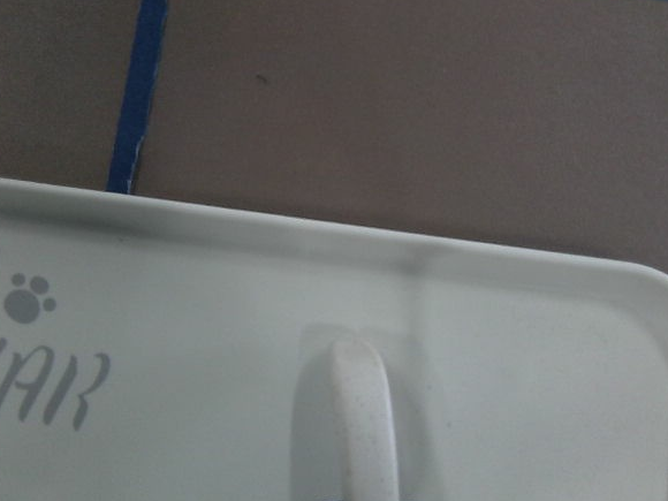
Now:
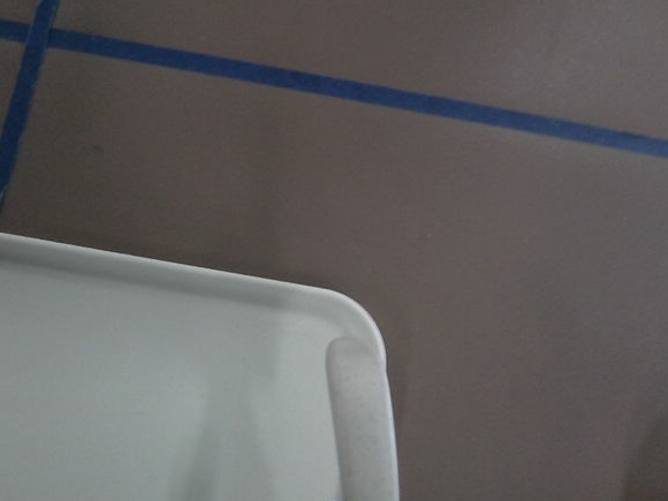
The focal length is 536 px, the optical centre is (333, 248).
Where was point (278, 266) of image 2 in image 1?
[533, 232]
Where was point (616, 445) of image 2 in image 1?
out of view
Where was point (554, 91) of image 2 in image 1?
out of view
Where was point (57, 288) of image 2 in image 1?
[224, 276]
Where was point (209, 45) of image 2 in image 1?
out of view
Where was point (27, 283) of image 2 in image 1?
[182, 271]
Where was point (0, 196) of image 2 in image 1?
[135, 150]
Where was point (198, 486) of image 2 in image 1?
out of view
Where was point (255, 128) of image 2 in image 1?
[480, 34]
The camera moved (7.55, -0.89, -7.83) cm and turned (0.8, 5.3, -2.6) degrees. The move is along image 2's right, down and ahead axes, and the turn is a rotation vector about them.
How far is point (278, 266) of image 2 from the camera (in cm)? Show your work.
Same point in image 1: (533, 232)
Lens distortion: small
Corrected for the turn = (533, 232) rotated by (-0.8, -5.3, 2.6) degrees = (479, 248)
Disparity in x = 479 - 278 = 201 px
Pixels from centre = 479 - 333 = 146 px
Depth = (focal length × move right - pixels from centre × move ahead) / disparity = (536 × 7.55 - 146 × (-7.83)) / 201 = (4046.8 - (-1143.18)) / 201 = 5189.98 / 201 = 25.8 cm
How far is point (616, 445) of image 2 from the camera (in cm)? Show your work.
Same point in image 1: out of view, so can't triangulate
Depth ≈ 26.1 cm
